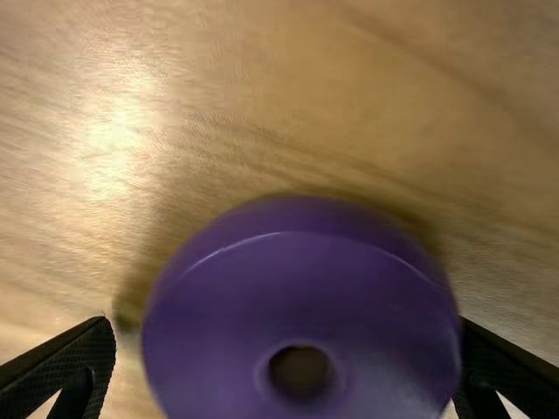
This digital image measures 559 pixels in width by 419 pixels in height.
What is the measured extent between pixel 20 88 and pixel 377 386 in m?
0.106

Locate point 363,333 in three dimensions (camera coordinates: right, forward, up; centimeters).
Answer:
(1.9, 7.2, -2.6)

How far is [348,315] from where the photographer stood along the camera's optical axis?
0.071 m

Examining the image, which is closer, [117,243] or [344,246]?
[344,246]

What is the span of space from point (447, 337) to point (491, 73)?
0.058 meters

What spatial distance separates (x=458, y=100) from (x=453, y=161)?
0.014 meters

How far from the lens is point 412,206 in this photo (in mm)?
82

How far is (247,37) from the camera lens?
0.071m

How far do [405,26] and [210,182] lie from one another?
0.179 feet

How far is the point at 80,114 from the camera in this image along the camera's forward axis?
3.07 inches

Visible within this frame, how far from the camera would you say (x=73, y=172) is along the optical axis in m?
0.083

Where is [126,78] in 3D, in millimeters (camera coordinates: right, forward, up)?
(-33, 75, 29)

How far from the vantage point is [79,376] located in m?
0.082

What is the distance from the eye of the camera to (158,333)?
0.077m

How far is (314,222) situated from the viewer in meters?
0.071
